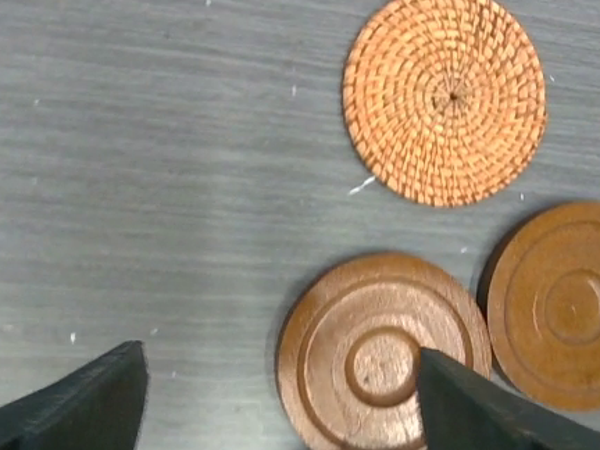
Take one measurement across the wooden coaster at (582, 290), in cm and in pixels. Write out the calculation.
Physical size ~ 10.7 cm
Edge pixels: (581, 203), (581, 410)
Size in the image = 410 - 203 = 207 px
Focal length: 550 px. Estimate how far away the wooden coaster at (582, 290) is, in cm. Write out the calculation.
Distance = focal length * physical size / size in the image = 550 * 10.7 / 207 = 28.4 cm
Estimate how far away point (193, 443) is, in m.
0.262
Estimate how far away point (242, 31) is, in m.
0.254
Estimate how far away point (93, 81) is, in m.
0.245
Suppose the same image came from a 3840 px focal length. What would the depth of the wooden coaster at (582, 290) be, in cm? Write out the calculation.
Distance = focal length * physical size / size in the image = 3840 * 10.7 / 207 = 198.5 cm
